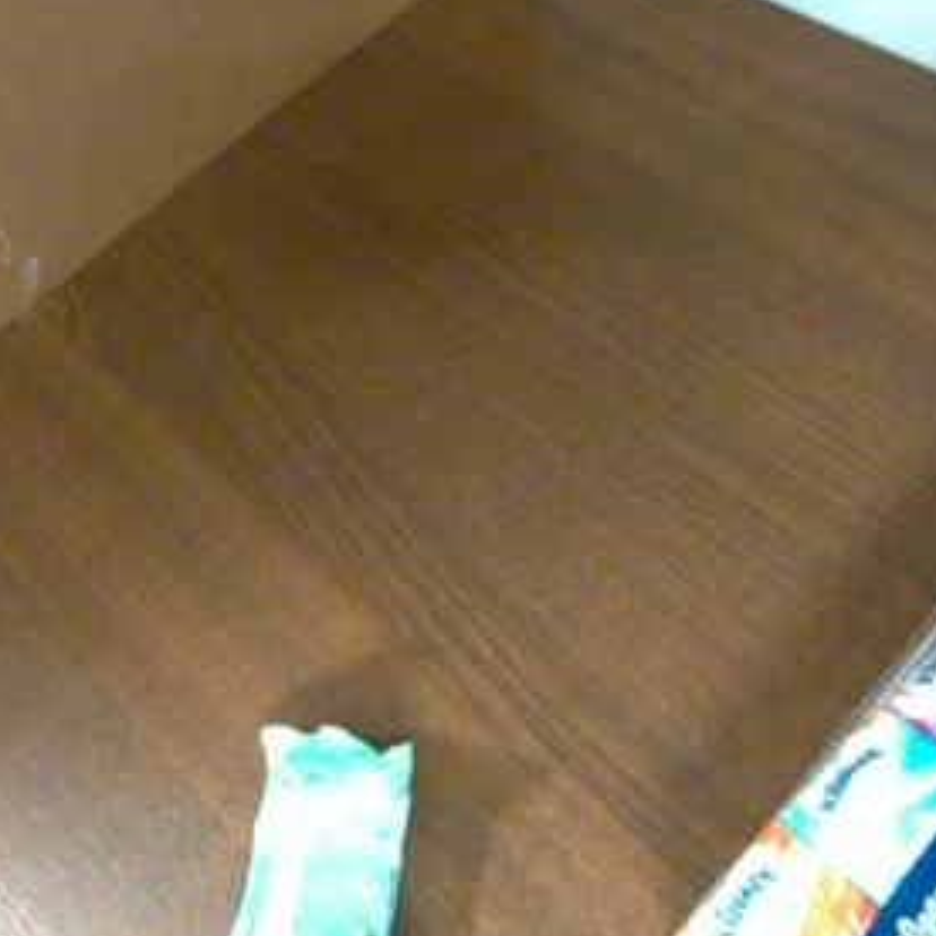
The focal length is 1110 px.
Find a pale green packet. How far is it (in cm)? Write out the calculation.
Position in the image: (317, 913)
Endpoints: (252, 868), (396, 888)
Size in the image = sqrt((396 - 252)^2 + (888 - 868)^2) = 145 px
True size: about 5.3 cm
Depth = focal length * true size / size in the image = 1110 * 5.3 / 145 = 40.6 cm
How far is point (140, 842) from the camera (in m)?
0.443
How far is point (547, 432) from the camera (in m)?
0.518
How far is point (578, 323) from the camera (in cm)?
54.8
